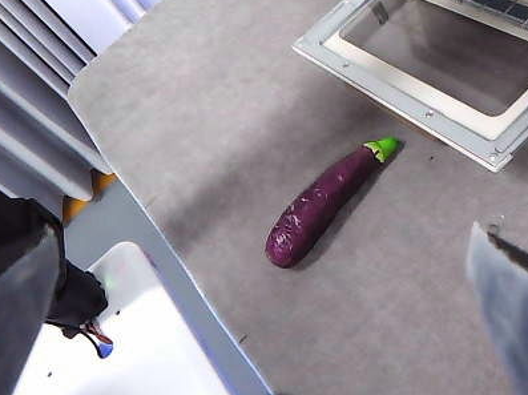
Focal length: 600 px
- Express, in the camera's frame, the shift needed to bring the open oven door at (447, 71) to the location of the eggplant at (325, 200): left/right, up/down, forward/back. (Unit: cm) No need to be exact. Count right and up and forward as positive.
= (-13, -13, -7)
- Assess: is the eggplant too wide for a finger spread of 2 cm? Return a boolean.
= true
